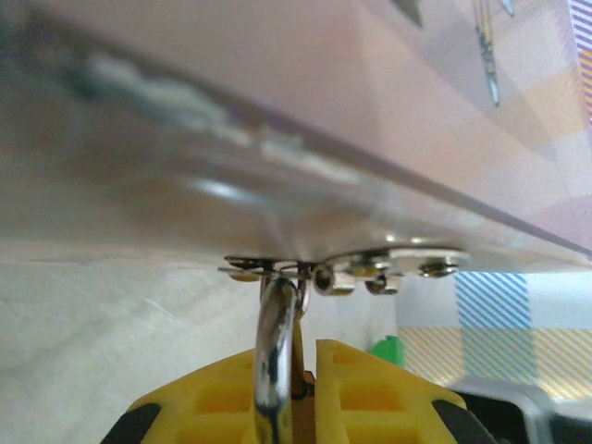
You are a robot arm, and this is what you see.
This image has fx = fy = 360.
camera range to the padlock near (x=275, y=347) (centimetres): 5.6
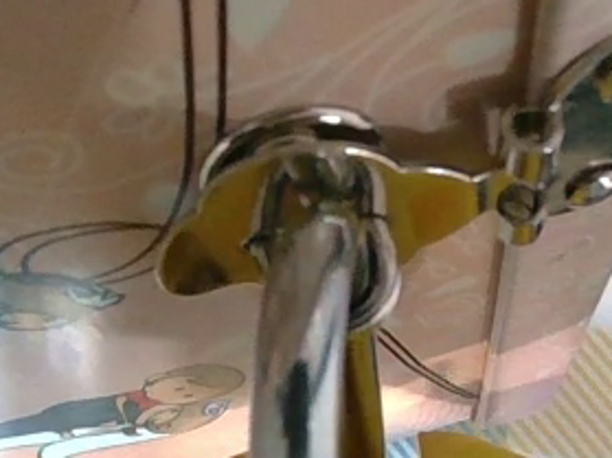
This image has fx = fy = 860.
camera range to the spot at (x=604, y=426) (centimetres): 57.7
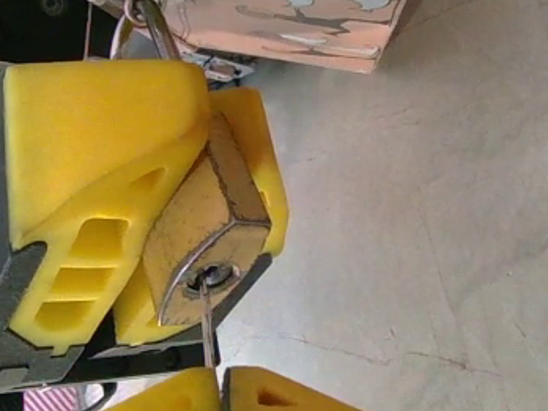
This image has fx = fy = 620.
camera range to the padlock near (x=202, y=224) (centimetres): 9.7
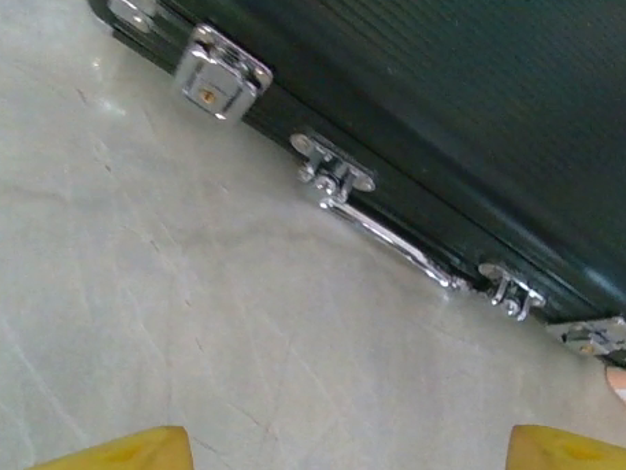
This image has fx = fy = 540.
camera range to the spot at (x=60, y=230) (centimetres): 18.7
